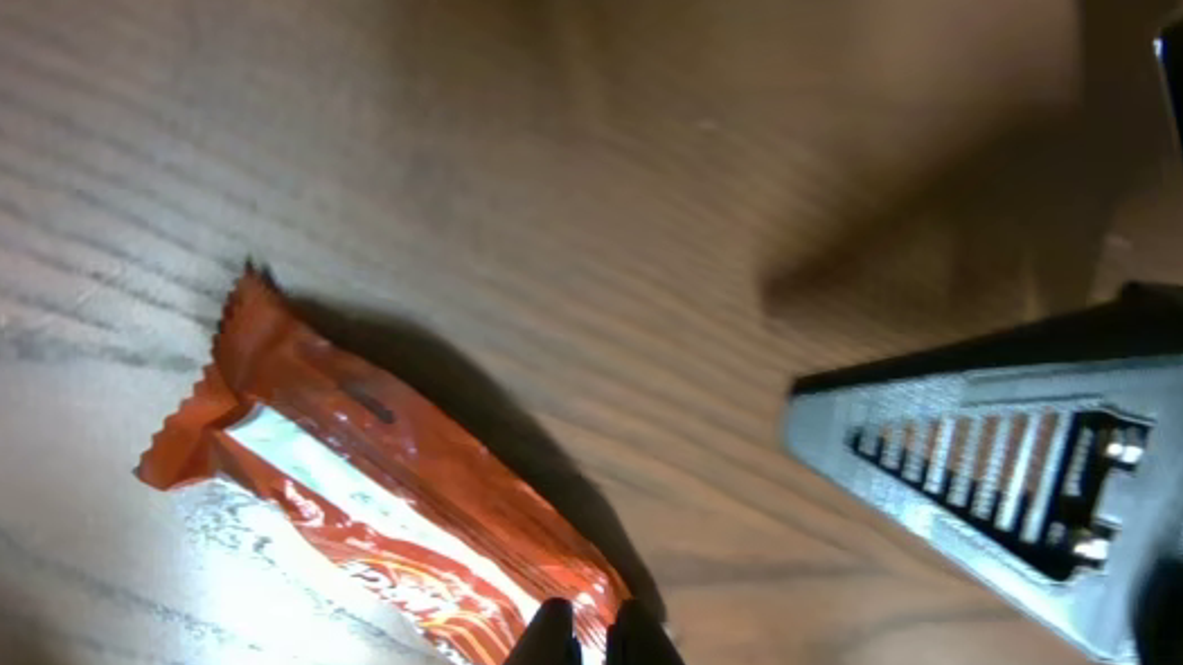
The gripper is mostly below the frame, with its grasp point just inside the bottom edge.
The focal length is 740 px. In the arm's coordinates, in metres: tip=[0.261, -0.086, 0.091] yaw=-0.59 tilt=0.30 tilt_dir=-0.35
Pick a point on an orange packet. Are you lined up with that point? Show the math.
Orange packet: pixel (298, 422)
Where the gripper would land: (466, 365)
Gap right in the picture ~ -0.038 m
Gap up in the picture ~ 0.001 m
Picture right, in the arm's axes = (cos(yaw), sin(yaw)) = (cos(-0.59), sin(-0.59)) = (0.831, -0.556)
Picture up, in the arm's axes = (-sin(yaw), cos(yaw)) = (0.556, 0.831)
Move = gap right * picture right + gap up * picture up = -0.038 * (0.831, -0.556) + 0.001 * (0.556, 0.831) = (-0.031, 0.022) m
Target = tip + move = (0.261, -0.086) + (-0.031, 0.022) = (0.230, -0.064) m
Distance to move = sqrt((-0.031)**2 + 0.022**2) = 0.038 m
Lined up (within 0.02 m)? 0.038 >= 0.02, so no
